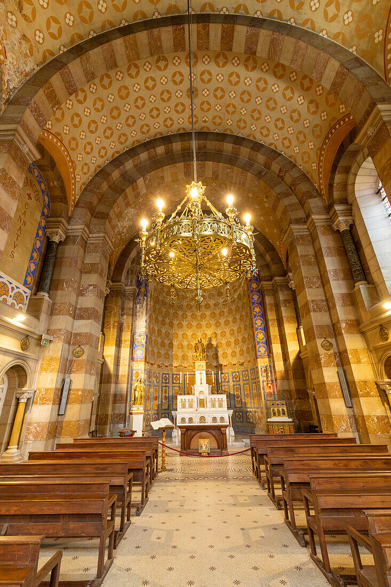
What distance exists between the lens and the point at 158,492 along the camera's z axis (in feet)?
18.4

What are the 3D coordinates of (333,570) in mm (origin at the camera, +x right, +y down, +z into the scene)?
(1410, 2835, 2791)

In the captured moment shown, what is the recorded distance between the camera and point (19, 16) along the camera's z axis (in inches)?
229

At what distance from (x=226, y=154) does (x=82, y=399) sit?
32.9 feet

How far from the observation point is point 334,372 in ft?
25.2

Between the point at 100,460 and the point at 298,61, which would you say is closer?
the point at 100,460

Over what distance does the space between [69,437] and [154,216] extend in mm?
6165

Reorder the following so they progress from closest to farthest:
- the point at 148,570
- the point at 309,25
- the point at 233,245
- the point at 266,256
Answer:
the point at 148,570
the point at 233,245
the point at 309,25
the point at 266,256

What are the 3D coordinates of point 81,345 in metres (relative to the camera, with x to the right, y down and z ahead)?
(-3.43, 1.57, 8.22)

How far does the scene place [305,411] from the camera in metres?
11.5

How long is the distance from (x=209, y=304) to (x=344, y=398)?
1112cm

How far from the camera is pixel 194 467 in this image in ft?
25.7

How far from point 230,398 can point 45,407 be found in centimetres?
1088

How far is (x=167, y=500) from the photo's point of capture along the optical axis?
5145mm

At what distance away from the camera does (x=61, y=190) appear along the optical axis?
8844mm

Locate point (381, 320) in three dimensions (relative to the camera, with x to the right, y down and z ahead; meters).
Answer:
(4.58, 0.68, 6.70)

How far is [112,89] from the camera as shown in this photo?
8.48m

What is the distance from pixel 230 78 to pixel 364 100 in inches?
170

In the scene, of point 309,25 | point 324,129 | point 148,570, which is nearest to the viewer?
point 148,570

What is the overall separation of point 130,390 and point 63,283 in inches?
250

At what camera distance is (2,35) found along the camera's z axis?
18.6ft

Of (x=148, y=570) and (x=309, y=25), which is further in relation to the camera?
(x=309, y=25)

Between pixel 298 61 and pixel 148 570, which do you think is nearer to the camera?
pixel 148 570
